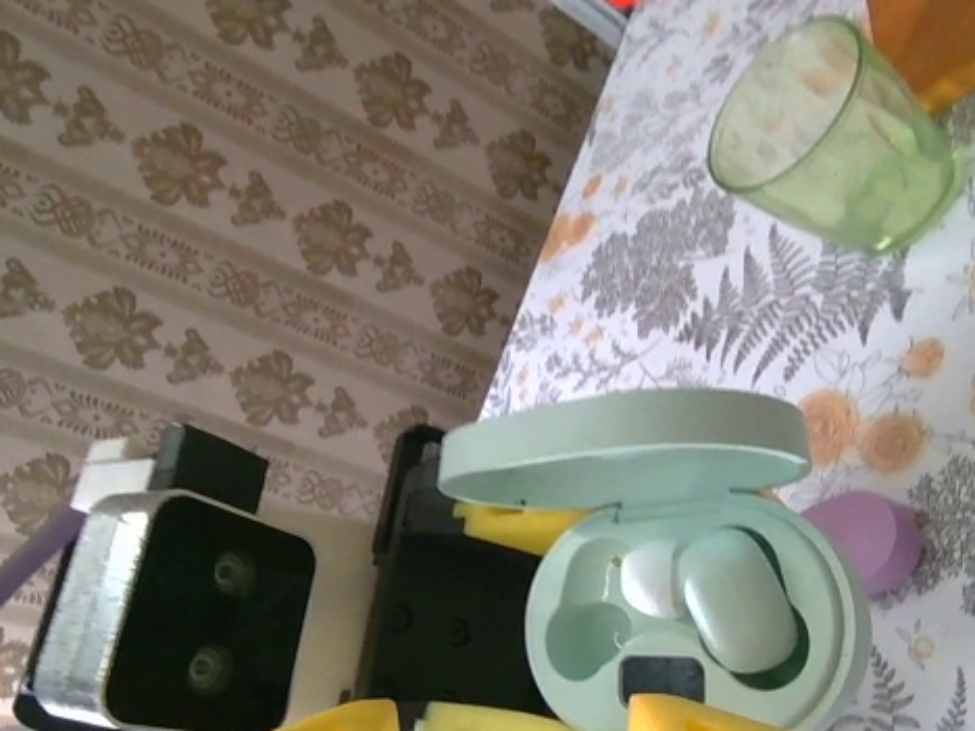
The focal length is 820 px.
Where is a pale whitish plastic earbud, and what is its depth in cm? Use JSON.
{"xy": [736, 600], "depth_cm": 11.8}
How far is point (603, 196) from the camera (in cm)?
65.6
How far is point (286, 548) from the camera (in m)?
0.166
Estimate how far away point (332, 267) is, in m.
0.718
